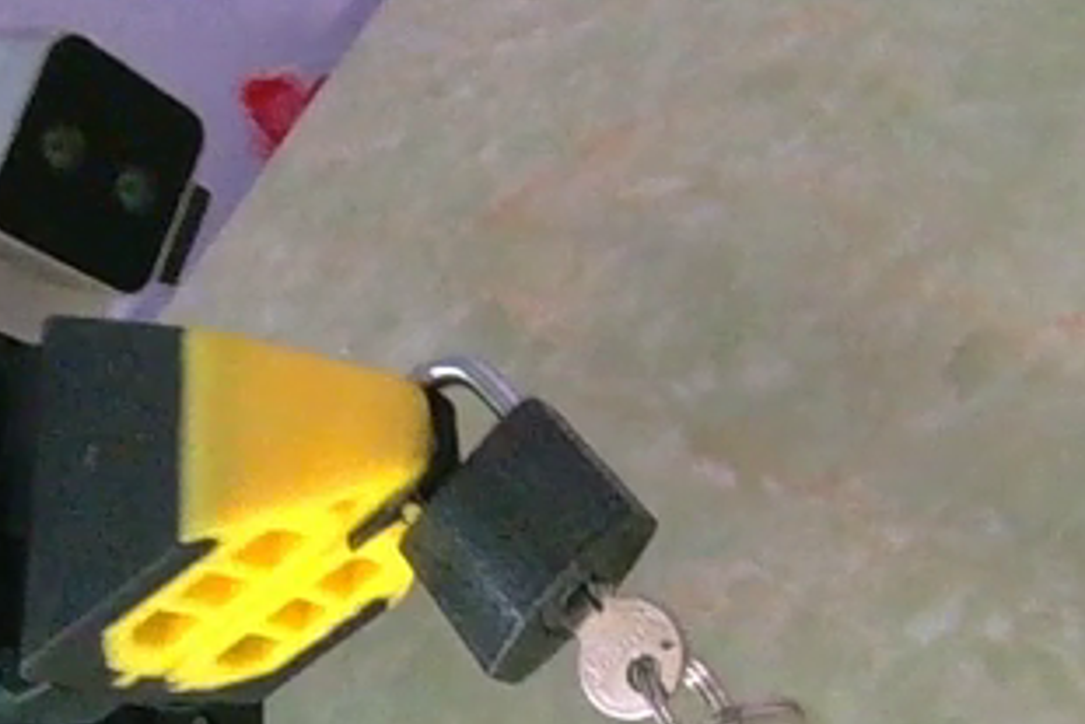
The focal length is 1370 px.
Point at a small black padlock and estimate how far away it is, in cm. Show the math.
Position in the image: (533, 529)
Opposite edges: (416, 580), (577, 434)
Apparent size = √((577 − 416)² + (580 − 434)²) = 217 px
Physical size ≈ 3.3 cm
Distance = focal length × physical size / apparent size = 1370 × 3.3 / 217 = 20.8 cm
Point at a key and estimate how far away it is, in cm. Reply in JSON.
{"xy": [617, 669], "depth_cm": 18.5}
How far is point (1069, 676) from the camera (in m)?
0.26
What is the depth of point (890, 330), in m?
0.34
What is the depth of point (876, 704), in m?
0.29
